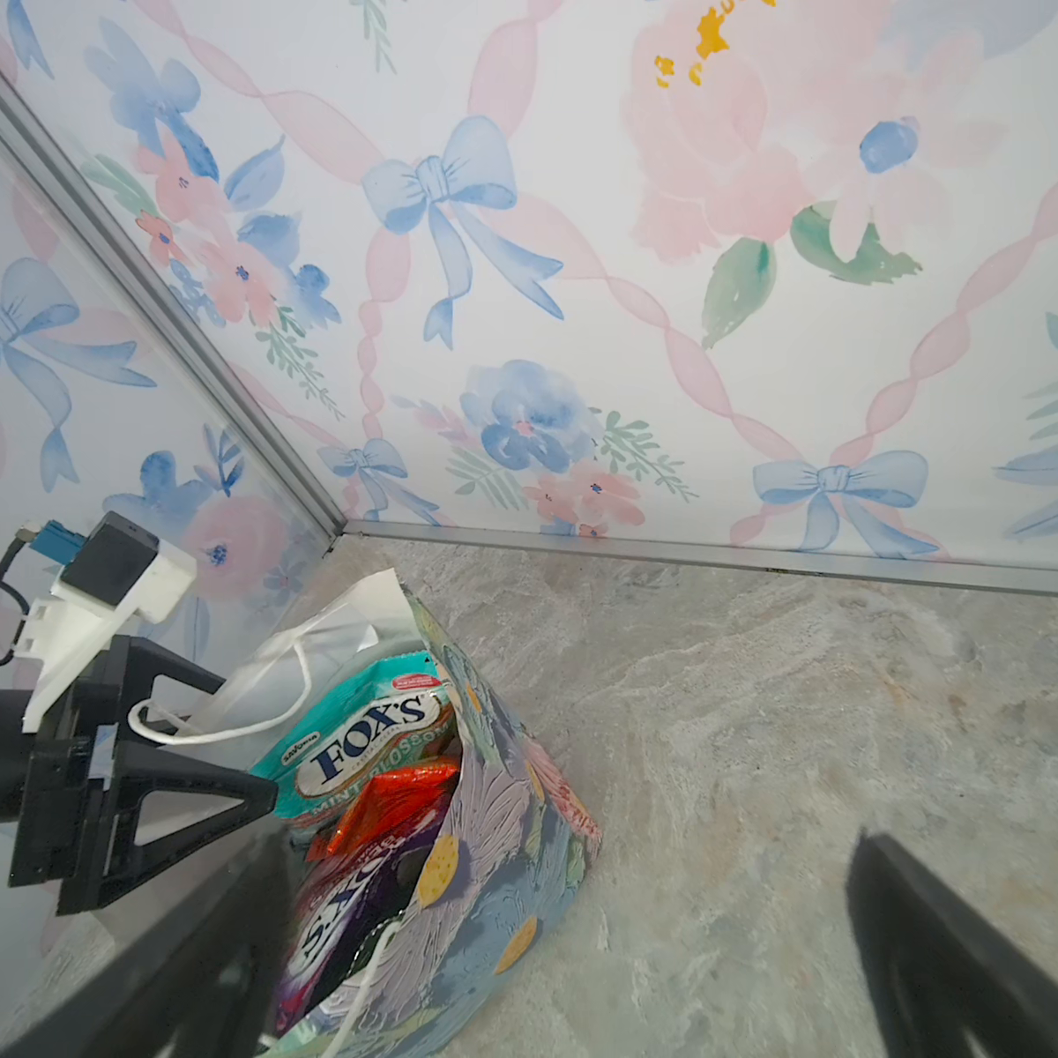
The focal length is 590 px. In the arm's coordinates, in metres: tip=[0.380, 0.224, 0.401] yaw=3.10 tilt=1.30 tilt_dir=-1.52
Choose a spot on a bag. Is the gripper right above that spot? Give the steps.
Bag: pixel (514, 850)
Spot straight below the gripper: below the picture
Offset right in the picture ≈ -0.103 m
Offset up in the picture ≈ 0.095 m
Picture right, in the arm's axes = (cos(yaw), sin(yaw)) = (cos(3.10), sin(3.10)) = (-0.999, 0.042)
Picture up, in the arm's axes = (-sin(yaw), cos(yaw)) = (-0.042, -0.999)
Move = offset right × picture right + offset up × picture up = -0.103 × (-0.999, 0.042) + 0.095 × (-0.042, -0.999) = (0.099, -0.099) m
Target = tip + move = (0.380, 0.224) + (0.099, -0.099) = (0.479, 0.125) m
Distance to move = √(0.099² + (-0.099)²) = 0.140 m
Lined up (within 0.02 m)? 0.140 ≥ 0.02, so no
